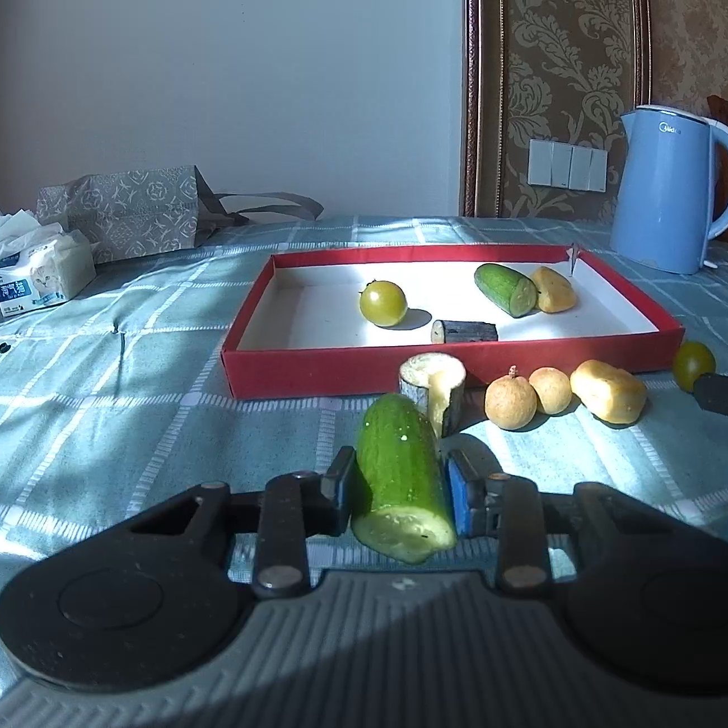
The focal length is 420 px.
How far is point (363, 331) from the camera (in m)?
0.311
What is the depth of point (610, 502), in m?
0.083
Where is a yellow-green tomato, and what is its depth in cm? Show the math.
Pixel: (383, 302)
Opposite edges: (359, 303), (406, 303)
Span in pixels = 406 - 359 = 47 px
Physical span ≈ 3.4 cm
Depth = focal length * physical span / span in pixels = 420 * 3.4 / 47 = 30.4 cm
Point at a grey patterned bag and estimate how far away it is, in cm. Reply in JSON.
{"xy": [137, 213], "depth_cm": 47.5}
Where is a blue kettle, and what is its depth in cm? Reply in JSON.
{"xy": [663, 225], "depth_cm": 47.1}
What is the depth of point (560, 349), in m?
0.240
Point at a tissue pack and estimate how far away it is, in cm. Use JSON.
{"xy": [47, 274], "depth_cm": 35.9}
